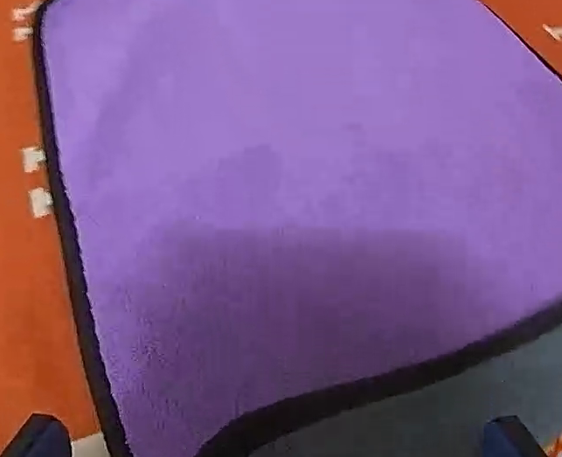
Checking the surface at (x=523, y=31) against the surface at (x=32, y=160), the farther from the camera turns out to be the surface at (x=523, y=31).
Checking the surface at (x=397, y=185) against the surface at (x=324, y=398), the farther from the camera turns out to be the surface at (x=397, y=185).
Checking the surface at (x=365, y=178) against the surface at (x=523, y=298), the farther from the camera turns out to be the surface at (x=365, y=178).
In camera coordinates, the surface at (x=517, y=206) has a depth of 8.8 in.
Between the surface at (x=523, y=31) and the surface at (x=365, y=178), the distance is 8.1 in.
